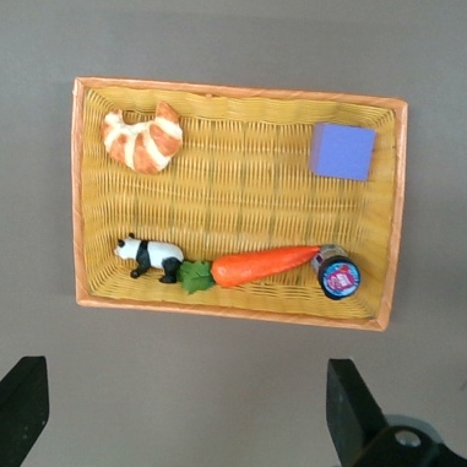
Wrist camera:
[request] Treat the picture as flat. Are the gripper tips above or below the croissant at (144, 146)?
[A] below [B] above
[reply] A
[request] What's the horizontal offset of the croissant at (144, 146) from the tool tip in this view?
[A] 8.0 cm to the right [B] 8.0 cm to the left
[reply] B
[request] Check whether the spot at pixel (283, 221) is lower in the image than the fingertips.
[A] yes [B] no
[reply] B
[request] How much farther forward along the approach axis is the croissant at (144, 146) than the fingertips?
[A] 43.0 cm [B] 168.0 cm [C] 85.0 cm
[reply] A
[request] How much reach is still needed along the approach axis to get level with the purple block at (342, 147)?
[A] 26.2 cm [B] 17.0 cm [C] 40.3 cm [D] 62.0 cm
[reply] C
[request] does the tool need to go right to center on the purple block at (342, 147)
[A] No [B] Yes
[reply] B
